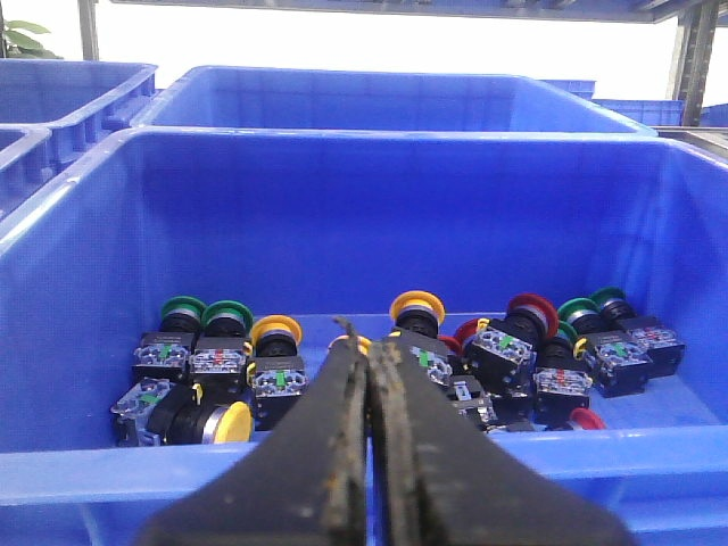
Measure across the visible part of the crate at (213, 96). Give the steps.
True size ~ 41.9 cm
Edge pixels: (159, 95), (592, 105)
Apparent size = sqrt((592 - 159)**2 + (105 - 95)**2) = 433 px
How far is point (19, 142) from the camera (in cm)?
36.1
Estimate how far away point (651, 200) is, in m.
0.444
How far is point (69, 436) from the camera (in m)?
0.282
